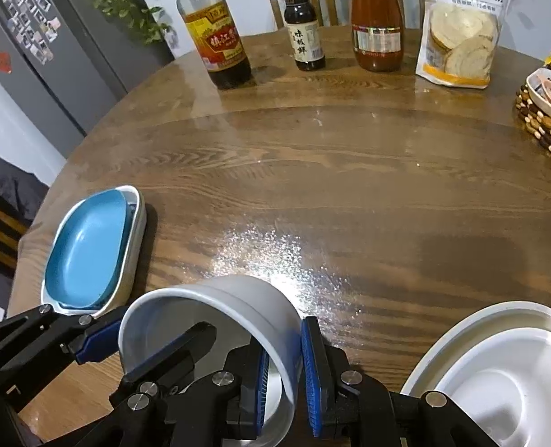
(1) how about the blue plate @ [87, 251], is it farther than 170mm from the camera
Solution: Yes.
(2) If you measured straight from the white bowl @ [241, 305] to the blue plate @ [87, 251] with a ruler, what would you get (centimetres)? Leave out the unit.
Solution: 25.6
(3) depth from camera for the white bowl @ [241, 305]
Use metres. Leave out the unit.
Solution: 0.100
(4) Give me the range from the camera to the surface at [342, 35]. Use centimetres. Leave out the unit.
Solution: 42.8
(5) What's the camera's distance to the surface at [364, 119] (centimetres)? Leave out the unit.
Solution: 27.8
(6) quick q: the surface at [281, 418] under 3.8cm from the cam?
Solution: No.
